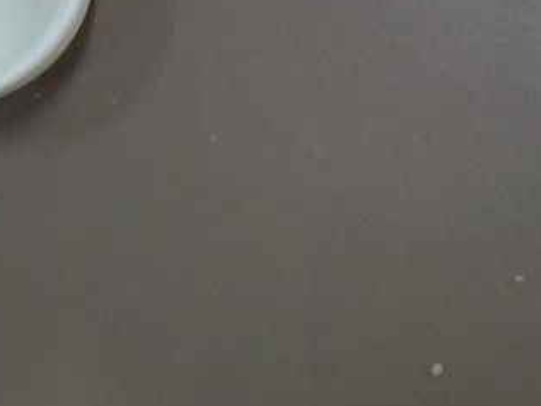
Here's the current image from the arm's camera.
Point (434, 318) appears at a camera distance of 18.7 centimeters.
From where the picture was taken, point (232, 50) is about 19.7 centimeters away.
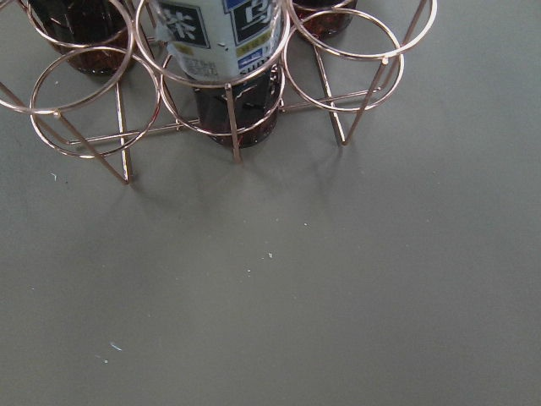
Point (349, 373) appears at a camera distance of 27.9 centimeters.
From where the picture was taken, point (315, 331) is about 28.6 centimeters away.
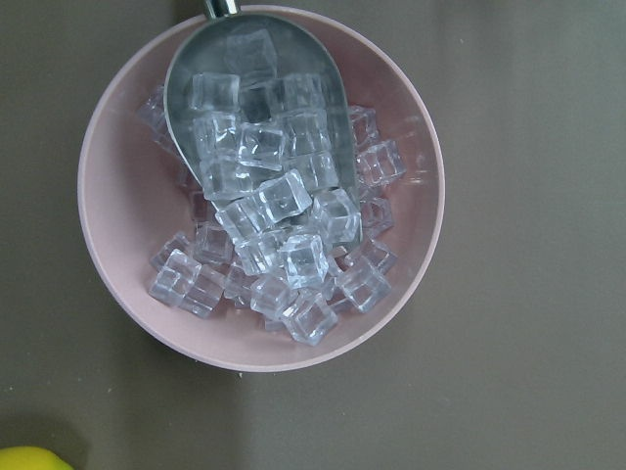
Point (189, 362) appears at a camera distance of 34.5 centimeters.
From where the picture was taken, point (531, 159) is about 35.2 centimeters away.
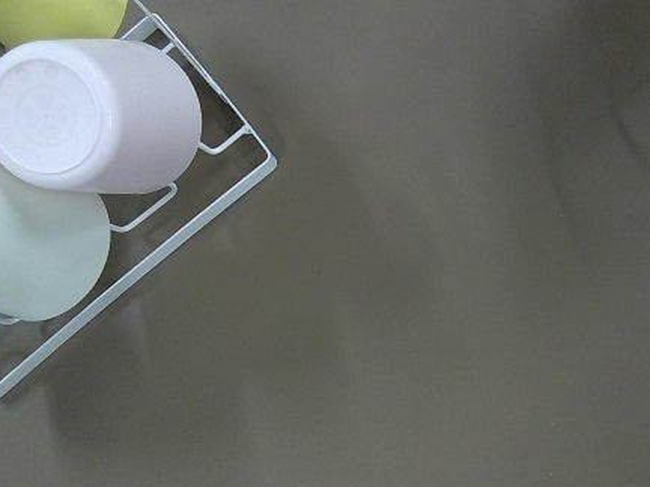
Point (128, 187) appears at a camera distance of 31.8 centimeters.
From where the picture was taken, point (83, 51) is about 28.0 centimeters away.
